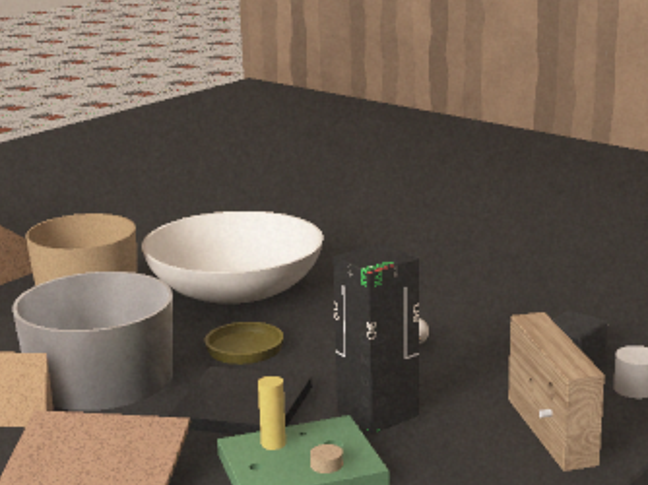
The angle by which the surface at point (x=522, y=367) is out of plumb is 0°.
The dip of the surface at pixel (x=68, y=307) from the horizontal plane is 86°.
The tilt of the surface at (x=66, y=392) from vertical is 4°.
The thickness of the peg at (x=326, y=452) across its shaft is 2.1 centimeters.
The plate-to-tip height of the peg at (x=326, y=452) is 1.0 centimeters.
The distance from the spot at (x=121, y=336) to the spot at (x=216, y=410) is 8.8 centimeters.
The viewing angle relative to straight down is 70°.
